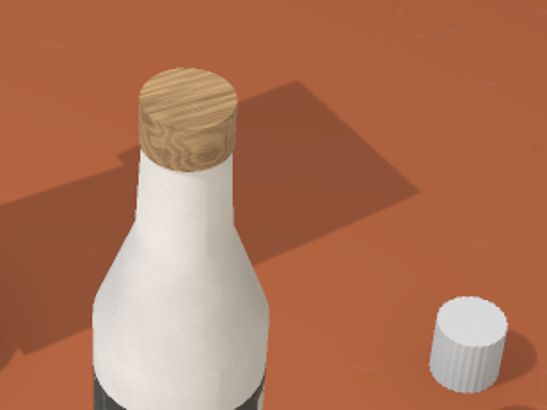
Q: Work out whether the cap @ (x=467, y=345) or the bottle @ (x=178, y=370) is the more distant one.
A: The cap.
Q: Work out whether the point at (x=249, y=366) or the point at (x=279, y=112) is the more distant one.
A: The point at (x=279, y=112).
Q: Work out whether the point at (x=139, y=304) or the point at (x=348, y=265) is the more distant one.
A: The point at (x=348, y=265).
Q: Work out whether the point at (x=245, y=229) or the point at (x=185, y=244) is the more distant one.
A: The point at (x=245, y=229).
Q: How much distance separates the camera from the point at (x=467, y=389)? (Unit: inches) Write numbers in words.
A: Thirty-two inches.
